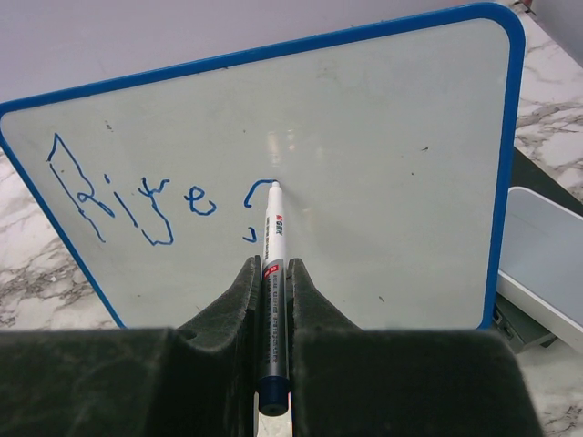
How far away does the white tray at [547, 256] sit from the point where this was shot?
About 0.223 m
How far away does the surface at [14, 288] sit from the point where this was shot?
About 0.417 m
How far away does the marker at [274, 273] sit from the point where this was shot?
About 0.130 m
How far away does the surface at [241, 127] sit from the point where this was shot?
About 0.193 m
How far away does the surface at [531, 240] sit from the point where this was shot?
About 0.231 m
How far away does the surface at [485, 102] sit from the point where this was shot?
About 0.166 m
